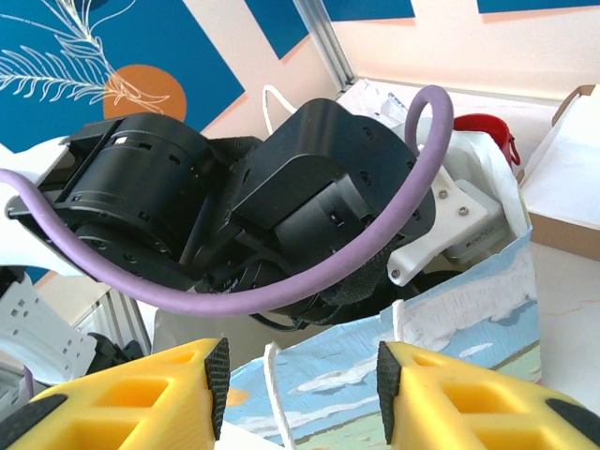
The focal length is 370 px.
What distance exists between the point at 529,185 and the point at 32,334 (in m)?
0.576

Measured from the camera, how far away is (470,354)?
21.4 cm

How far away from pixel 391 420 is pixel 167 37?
2.565 ft

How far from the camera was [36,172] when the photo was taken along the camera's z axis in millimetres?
181

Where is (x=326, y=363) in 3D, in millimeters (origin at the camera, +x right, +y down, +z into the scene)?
(14, 69, 183)

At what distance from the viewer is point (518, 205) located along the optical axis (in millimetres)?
176

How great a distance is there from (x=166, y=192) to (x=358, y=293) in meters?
0.102

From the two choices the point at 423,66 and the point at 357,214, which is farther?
the point at 423,66

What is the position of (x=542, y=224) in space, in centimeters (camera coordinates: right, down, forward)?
(26.4, -0.1, 39.4)

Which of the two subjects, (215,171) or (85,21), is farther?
(85,21)

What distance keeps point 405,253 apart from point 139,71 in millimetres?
674

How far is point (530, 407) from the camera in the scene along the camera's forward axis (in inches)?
2.40

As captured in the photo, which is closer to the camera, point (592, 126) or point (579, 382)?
point (579, 382)

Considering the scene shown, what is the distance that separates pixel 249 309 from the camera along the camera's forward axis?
11.3 centimetres

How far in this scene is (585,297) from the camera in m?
0.365

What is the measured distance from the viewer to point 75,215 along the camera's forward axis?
0.152 metres

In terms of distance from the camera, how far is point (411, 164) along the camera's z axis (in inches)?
6.42
